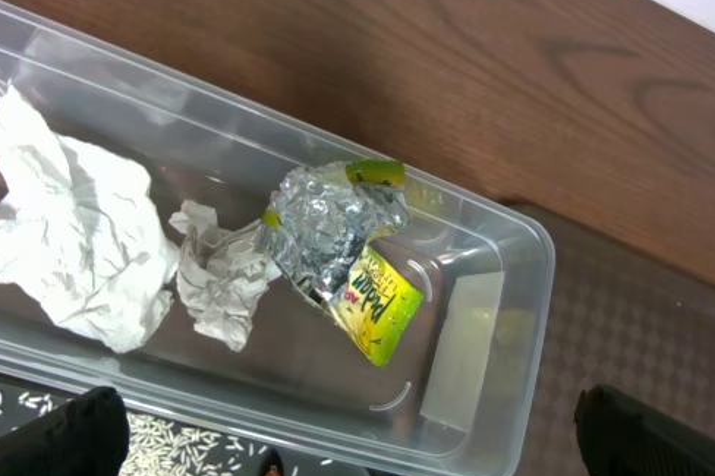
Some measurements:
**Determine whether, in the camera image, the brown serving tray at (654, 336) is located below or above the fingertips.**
above

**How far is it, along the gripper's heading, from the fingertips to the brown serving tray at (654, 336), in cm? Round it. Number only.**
23

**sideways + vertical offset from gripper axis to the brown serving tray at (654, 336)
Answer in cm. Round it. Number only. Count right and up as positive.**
(+24, -16)

